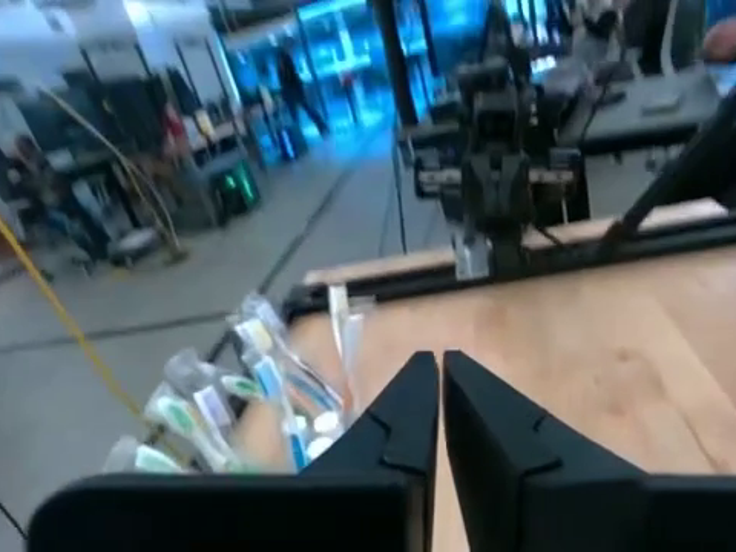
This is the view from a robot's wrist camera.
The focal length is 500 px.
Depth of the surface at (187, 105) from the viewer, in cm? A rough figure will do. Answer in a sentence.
The surface at (187, 105) appears at a camera distance of 499 centimetres.
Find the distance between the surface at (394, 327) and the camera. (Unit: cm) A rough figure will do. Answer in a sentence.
The surface at (394, 327) lies at roughly 73 centimetres from the camera.
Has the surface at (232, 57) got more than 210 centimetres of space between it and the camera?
Yes.
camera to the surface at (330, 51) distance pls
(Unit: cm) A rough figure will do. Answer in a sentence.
The camera sees the surface at (330, 51) at a depth of 509 centimetres.
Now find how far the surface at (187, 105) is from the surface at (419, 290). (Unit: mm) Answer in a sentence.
The distance from the surface at (419, 290) to the surface at (187, 105) is 4906 millimetres.
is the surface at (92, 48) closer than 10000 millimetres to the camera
Yes.
